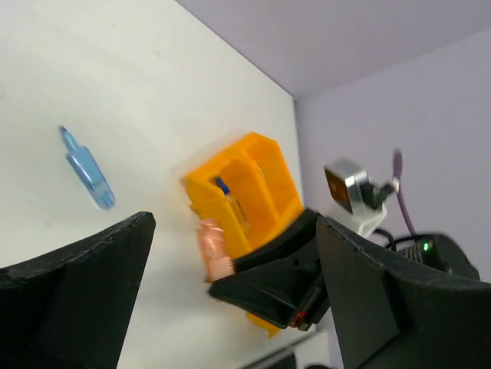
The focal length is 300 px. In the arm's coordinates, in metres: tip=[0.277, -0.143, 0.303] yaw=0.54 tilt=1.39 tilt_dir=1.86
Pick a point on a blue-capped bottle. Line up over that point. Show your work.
Blue-capped bottle: pixel (79, 157)
Spot straight below the gripper: (18, 264)
Gap right in the picture ≈ 0.028 m
Gap up in the picture ≈ 0.132 m
Picture right, in the arm's axes = (cos(yaw), sin(yaw)) = (cos(0.54), sin(0.54)) = (0.858, 0.514)
Picture up, in the arm's axes = (-sin(yaw), cos(yaw)) = (-0.514, 0.858)
Move = gap right * picture right + gap up * picture up = 0.028 * (0.858, 0.514) + 0.132 * (-0.514, 0.858) = (-0.044, 0.128) m
New position = tip + move = (0.277, -0.143) + (-0.044, 0.128) = (0.233, -0.015) m
Distance to move = sqrt((-0.044)^2 + 0.128^2) = 0.135 m
Lined up before moving (within 0.02 m)? 0.135 >= 0.02, so no
